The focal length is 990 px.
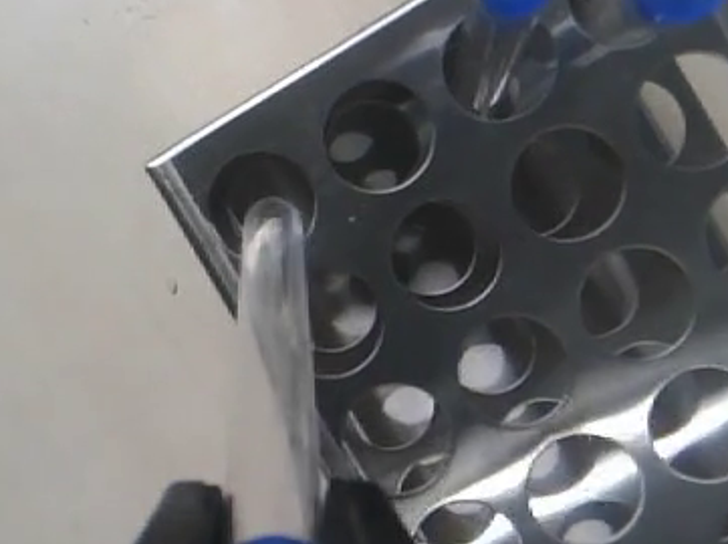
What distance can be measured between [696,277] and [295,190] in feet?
0.248

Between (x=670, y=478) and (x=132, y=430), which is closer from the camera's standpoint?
(x=670, y=478)

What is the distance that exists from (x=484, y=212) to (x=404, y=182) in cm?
1.6

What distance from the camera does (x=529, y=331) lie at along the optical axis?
0.192m

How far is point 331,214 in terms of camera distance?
7.38 inches

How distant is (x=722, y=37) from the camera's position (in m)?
0.187

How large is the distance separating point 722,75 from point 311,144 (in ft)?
0.258

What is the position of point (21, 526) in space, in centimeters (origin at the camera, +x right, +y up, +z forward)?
(-9.7, -7.2, 27.4)

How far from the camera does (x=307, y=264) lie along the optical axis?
0.617ft

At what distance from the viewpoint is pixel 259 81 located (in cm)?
27.3

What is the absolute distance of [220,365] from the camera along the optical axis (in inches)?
10.80

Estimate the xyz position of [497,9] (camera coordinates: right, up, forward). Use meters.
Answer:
(0.020, 0.041, 0.157)

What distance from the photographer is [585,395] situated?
190 mm

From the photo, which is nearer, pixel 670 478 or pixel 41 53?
pixel 670 478

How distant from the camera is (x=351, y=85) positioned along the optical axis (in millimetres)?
186

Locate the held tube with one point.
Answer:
(279, 353)

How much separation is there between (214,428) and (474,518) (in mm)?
105

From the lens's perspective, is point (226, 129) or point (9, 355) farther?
point (9, 355)
